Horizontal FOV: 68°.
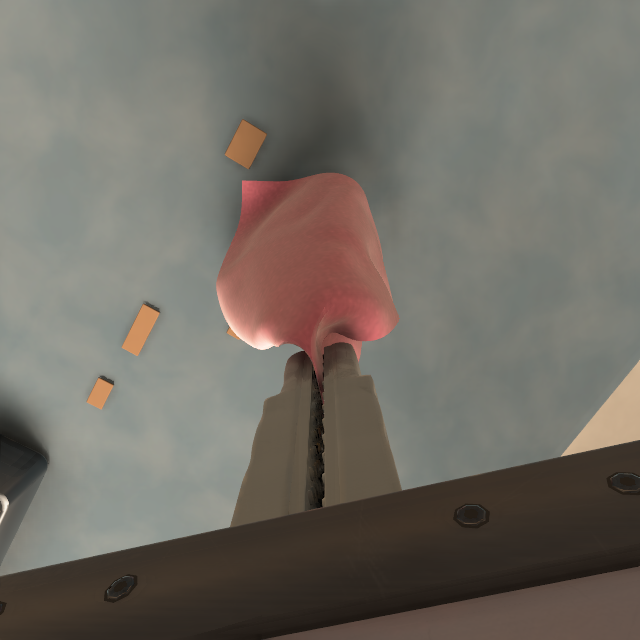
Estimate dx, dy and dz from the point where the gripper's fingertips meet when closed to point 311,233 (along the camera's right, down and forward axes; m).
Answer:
(-0.006, -0.060, 0.026)

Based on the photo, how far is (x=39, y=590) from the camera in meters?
0.071

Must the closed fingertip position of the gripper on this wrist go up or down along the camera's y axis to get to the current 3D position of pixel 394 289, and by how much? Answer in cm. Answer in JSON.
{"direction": "up", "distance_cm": 4.2}

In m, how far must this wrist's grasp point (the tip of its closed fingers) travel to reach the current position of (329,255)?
0.048

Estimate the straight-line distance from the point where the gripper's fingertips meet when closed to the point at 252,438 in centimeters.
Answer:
18.1

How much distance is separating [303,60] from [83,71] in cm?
13.2

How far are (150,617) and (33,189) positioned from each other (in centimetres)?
31.3

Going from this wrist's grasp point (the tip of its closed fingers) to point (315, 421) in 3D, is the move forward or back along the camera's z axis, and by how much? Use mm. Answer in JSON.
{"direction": "back", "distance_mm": 53}

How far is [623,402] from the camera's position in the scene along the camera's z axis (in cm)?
117.9

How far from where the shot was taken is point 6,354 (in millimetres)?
330

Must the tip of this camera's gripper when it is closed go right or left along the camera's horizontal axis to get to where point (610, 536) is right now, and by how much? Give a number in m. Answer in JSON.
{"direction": "right", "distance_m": 0.032}

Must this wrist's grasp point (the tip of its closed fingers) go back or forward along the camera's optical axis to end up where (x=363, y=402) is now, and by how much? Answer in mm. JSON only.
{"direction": "back", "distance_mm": 58}

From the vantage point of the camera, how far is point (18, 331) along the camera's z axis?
12.81 inches

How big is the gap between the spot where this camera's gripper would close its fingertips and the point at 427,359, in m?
0.160

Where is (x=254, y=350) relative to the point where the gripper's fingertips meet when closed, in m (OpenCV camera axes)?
(-0.048, 0.000, 0.143)

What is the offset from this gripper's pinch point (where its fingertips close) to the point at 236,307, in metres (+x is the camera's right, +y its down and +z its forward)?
(-0.042, -0.028, 0.040)

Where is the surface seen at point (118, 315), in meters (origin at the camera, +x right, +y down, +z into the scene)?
(-0.138, -0.003, 0.321)

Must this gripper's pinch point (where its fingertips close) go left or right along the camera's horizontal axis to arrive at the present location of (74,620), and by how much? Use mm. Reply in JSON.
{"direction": "left", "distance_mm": 36}

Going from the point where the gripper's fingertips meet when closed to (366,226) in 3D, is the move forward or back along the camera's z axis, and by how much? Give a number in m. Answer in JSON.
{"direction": "forward", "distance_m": 0.052}

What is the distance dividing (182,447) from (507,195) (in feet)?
0.934
